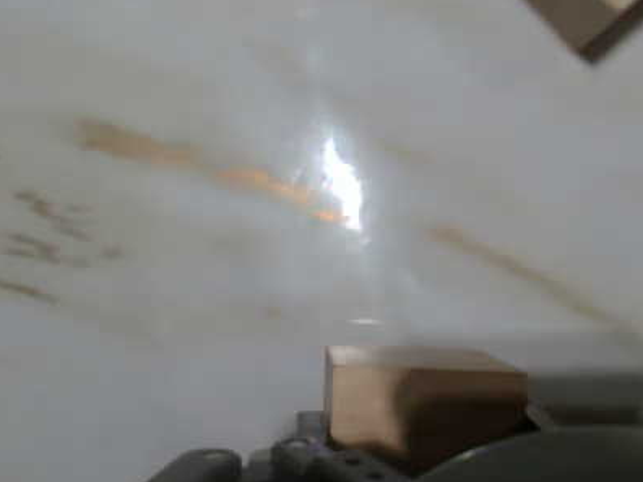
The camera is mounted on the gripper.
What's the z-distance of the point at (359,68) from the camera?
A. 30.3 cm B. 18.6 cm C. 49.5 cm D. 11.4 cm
A
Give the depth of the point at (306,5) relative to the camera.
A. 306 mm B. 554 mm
A
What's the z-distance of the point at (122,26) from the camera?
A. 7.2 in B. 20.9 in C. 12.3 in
C
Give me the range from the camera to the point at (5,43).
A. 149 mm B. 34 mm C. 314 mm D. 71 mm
C
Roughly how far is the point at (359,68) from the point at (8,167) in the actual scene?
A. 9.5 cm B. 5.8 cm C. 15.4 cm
C
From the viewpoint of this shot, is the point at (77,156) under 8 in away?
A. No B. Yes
A
